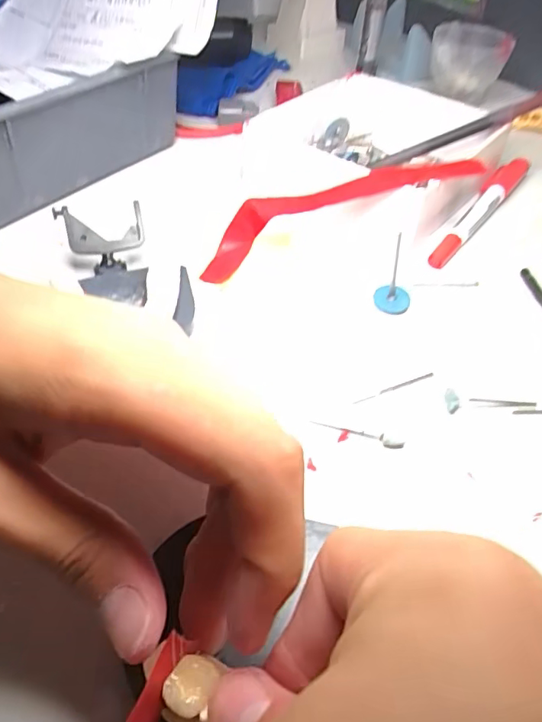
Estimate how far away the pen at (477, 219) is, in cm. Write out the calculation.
Edges: (523, 158), (429, 265)
Actual size parallel to the image plane ≈ 8.8 cm
Apparent size = sqrt((523 - 429)^2 + (265 - 158)^2) = 142 px
Focal length ≈ 520 px
Distance = focal length * actual size / apparent size = 520 * 8.8 / 142 = 32.2 cm
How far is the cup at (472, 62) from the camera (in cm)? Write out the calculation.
Edges: (431, 45), (515, 45)
Actual size parallel to the image plane ≈ 7.2 cm
Apparent size = 515 - 431 = 84 px
Distance = focal length * actual size / apparent size = 520 * 7.2 / 84 = 44.6 cm
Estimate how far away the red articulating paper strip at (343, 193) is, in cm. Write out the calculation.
Edges: (199, 277), (480, 162)
Actual size parallel to the image plane ≈ 16.5 cm
Apparent size = sqrt((480 - 199)^2 + (277 - 162)^2) = 304 px
Distance = focal length * actual size / apparent size = 520 * 16.5 / 304 = 28.2 cm
